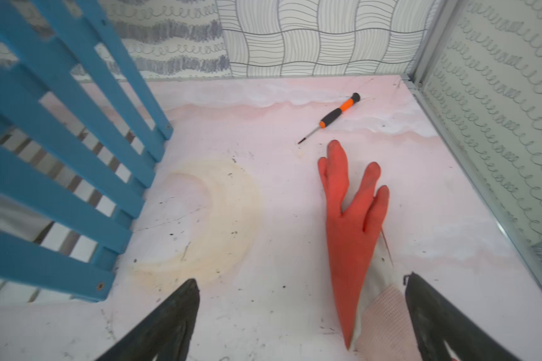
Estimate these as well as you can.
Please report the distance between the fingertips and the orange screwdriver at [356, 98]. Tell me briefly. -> roughly 31.9 centimeters
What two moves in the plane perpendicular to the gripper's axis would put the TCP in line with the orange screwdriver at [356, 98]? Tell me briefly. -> It's 9.2 centimeters to the right and 2.8 centimeters up.
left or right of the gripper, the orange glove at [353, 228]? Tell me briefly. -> Right, as far as I can tell.
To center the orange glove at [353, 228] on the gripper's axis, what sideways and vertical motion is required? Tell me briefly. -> You'd move 5.1 centimeters to the right and 5.1 centimeters down.
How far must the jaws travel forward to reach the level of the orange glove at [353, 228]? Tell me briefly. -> Still 9.7 centimeters.
